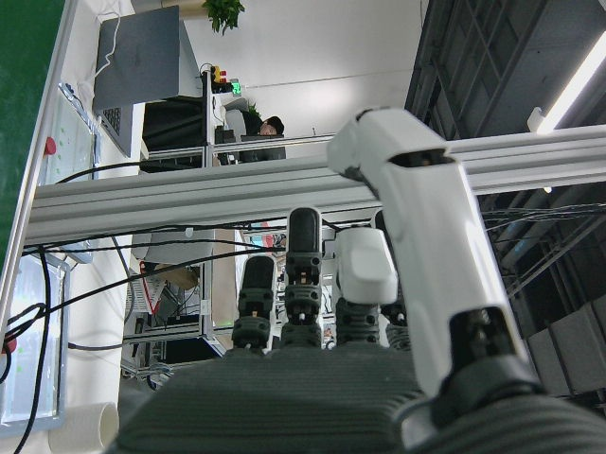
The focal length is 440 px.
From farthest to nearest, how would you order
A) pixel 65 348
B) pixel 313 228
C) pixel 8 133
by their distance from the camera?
pixel 65 348 > pixel 8 133 > pixel 313 228

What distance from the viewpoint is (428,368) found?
0.319 feet

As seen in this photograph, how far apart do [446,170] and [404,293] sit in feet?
0.106

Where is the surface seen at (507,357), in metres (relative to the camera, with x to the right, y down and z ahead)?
(0.042, 0.026, 0.090)

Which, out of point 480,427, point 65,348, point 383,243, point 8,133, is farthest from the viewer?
point 65,348

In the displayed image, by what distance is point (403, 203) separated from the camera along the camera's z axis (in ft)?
0.358

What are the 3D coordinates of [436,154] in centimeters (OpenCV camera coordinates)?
(3.4, -1.9, 11.3)

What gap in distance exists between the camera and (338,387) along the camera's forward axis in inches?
4.23

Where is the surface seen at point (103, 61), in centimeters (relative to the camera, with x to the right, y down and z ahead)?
(-53.4, -44.9, 116.6)

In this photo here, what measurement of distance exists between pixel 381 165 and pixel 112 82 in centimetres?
120.3

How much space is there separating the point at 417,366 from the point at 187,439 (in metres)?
0.053

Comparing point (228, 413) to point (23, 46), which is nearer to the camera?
point (228, 413)

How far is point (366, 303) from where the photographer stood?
0.641ft

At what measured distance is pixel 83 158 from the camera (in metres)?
0.864

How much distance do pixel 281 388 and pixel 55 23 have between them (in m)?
0.455

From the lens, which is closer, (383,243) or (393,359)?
(393,359)

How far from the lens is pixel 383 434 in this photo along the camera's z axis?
3.55 inches

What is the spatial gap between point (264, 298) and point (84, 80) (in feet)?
3.513

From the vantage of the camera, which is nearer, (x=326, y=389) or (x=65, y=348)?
(x=326, y=389)

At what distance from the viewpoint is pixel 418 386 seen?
0.339ft

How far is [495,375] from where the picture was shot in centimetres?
8.8

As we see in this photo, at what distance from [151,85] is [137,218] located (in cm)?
76.4

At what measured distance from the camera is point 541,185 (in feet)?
1.640
